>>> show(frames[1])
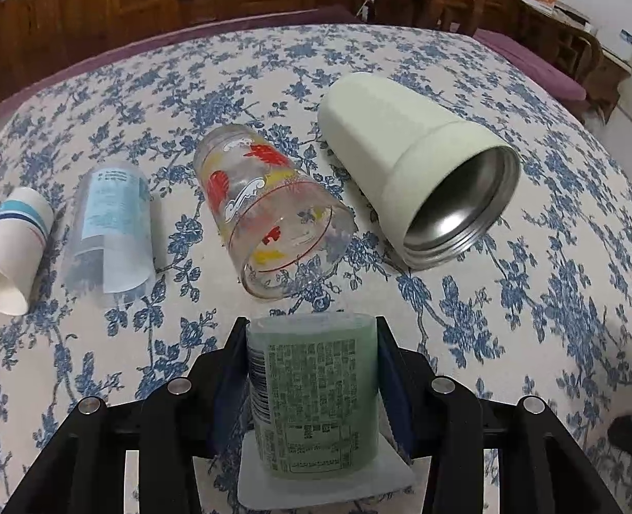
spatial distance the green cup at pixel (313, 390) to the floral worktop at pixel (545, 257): 22 cm
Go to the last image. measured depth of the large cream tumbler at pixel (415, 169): 14 cm
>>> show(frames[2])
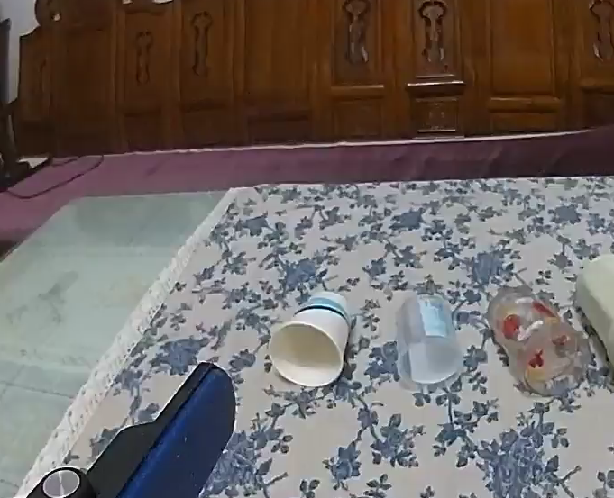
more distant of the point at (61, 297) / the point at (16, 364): the point at (61, 297)
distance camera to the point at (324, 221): 83 cm
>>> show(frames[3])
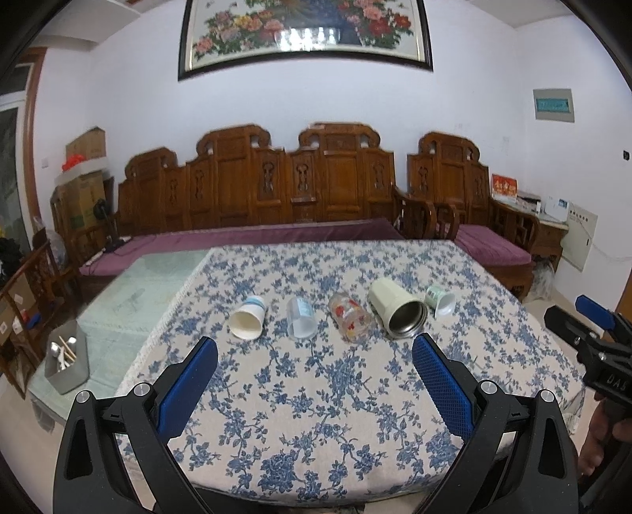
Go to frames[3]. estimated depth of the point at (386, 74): 120 cm
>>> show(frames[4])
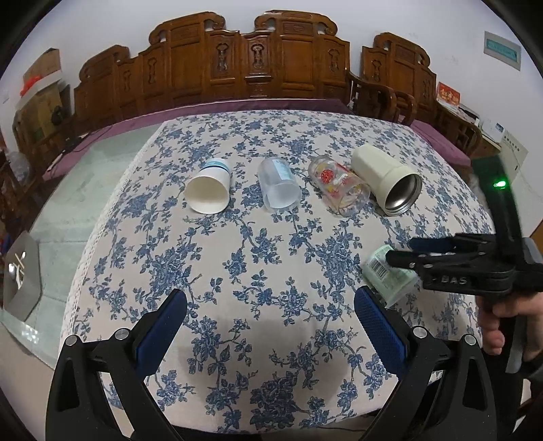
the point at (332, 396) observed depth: 16 cm
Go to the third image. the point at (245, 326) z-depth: 47 cm
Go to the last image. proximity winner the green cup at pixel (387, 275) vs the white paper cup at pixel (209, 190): the green cup
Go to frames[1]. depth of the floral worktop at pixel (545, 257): 20 cm
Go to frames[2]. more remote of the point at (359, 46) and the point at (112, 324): the point at (359, 46)
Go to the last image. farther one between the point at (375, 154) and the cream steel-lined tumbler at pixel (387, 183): the point at (375, 154)
